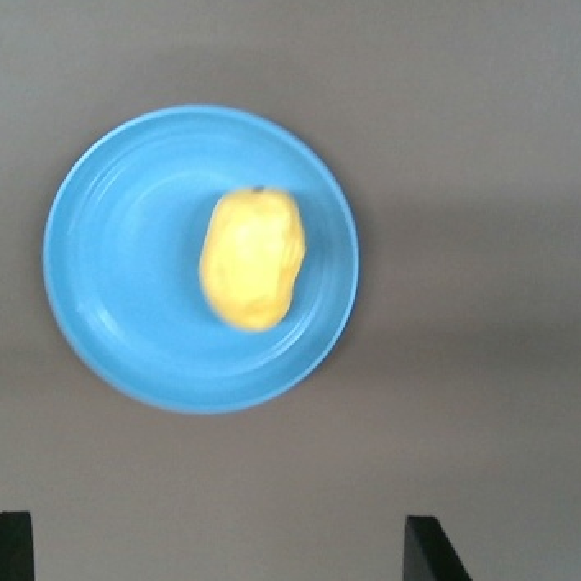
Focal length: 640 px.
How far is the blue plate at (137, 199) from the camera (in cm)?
40.4
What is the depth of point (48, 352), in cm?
44.0
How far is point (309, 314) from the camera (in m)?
0.420
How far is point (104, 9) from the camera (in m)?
0.381
